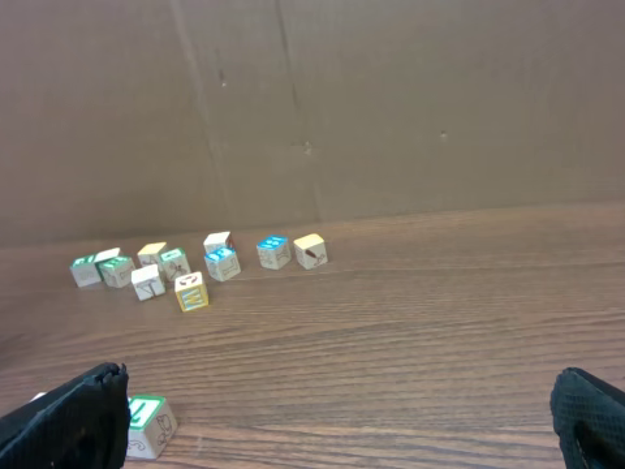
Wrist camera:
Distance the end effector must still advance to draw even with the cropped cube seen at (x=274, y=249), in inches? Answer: 15.7 inches from the fingertips.
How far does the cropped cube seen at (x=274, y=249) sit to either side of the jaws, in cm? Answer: About 9.8 centimeters to the left.
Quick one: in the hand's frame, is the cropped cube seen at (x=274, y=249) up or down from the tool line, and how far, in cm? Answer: Move 16.7 centimeters down.
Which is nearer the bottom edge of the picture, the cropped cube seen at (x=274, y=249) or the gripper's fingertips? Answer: The gripper's fingertips are nearer the bottom of the picture than the cropped cube seen at (x=274, y=249).
